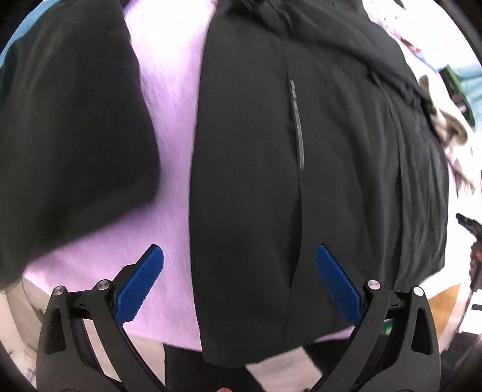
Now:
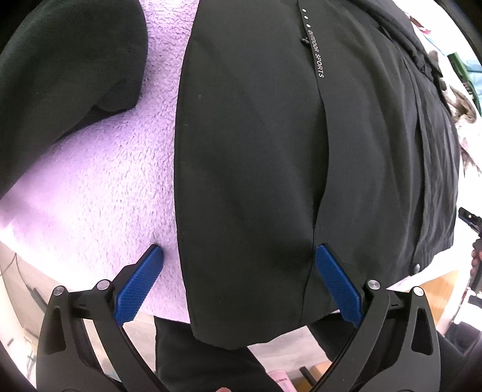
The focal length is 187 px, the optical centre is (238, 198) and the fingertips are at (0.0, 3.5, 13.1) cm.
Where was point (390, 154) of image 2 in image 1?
[364, 216]
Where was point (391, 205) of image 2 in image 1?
[364, 261]
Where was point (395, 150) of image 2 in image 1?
[370, 209]
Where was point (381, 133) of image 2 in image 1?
[355, 199]
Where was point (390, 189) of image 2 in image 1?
[363, 248]
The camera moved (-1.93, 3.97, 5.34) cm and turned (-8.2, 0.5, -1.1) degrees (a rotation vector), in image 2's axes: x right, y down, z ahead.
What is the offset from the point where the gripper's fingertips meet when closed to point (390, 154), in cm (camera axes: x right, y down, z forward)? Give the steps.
Same point in image 1: (364, 216)
Lens distortion: too large to triangulate
Depth by eye ≈ 14.1 cm
Right of the camera ≈ 15.7 cm
Down from the camera ≈ -4.5 cm
From the fingertips = (right, down, depth) - fingertips = (15.7, -4.5, 14.1) - (0.0, 3.5, 13.1) = (15.7, -8.0, 1.0) cm
If I closed now, would that point be between the fingertips? no
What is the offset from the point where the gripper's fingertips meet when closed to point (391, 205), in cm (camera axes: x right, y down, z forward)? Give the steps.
Same point in image 1: (364, 261)
Lens distortion: too large to triangulate
Depth by eye ≈ 14.6 cm
Right of the camera ≈ 15.9 cm
Down from the camera ≈ 0.8 cm
From the fingertips = (right, down, depth) - fingertips = (15.9, 0.8, 14.6) - (0.0, 3.5, 13.1) = (15.9, -2.7, 1.5) cm
If I closed now, would that point be between the fingertips? no
